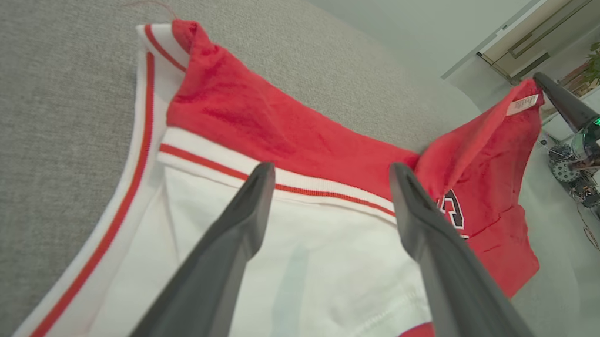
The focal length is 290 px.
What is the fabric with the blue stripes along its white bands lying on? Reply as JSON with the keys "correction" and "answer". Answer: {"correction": "The stripes on the white bands are red, not blue.", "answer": "a grey surface"}
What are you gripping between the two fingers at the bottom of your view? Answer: Nothing appears to be gripped, as the two fingers are apart with fabric visible between them.
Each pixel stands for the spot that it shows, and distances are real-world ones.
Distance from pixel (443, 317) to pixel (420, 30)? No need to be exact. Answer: roughly 83 centimetres
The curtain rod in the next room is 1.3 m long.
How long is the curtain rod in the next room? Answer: 1.3 m
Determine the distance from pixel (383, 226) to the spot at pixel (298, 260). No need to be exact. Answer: Looks like 6 centimetres.
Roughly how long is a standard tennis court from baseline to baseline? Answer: A standard tennis court is about 23.77 metres long.
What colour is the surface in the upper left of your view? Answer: Grey
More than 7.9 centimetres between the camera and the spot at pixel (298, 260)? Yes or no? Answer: yes
